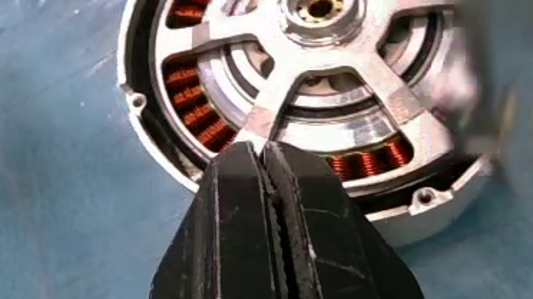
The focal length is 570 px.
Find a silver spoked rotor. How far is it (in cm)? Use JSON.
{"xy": [324, 57], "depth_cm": 11.6}
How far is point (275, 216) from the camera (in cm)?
7.5
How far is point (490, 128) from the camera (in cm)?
11.3
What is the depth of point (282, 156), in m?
0.091
